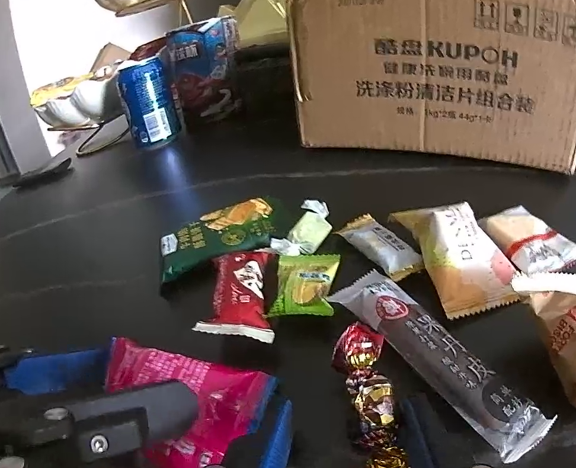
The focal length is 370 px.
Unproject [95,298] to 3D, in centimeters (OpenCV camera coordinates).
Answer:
(-12.7, 3.5, 21.2)

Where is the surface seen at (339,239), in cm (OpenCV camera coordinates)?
(3.0, 0.3, 20.9)

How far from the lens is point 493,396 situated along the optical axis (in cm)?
9.8

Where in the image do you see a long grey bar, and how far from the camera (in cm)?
(436,361), 11.6 cm

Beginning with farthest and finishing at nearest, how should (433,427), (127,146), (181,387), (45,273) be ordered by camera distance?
(127,146)
(45,273)
(181,387)
(433,427)

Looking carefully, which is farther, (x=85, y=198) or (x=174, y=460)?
(x=85, y=198)

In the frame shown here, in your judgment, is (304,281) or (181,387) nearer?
(181,387)

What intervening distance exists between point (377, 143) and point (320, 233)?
126 mm

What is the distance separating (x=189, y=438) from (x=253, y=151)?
0.907ft

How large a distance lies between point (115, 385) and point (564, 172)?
1.090ft

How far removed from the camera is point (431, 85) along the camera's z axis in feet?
0.798

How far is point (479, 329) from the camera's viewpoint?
0.460 feet

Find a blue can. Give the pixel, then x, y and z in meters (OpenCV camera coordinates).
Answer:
[147, 100], at (-0.170, -0.164, 0.395)

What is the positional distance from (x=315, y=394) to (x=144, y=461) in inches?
3.03

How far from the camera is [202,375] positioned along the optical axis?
13.2 cm

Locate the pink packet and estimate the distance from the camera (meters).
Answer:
(218, 403), 0.124 meters

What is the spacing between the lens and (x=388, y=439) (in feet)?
0.315

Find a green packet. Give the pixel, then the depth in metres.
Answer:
(218, 239), 0.215 metres

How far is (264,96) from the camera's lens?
0.436 m

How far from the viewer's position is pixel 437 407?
11.5cm

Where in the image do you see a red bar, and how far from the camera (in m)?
(239,289), 0.164 m

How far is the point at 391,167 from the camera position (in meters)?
0.276

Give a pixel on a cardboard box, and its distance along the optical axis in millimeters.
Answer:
(442, 71), 233 millimeters
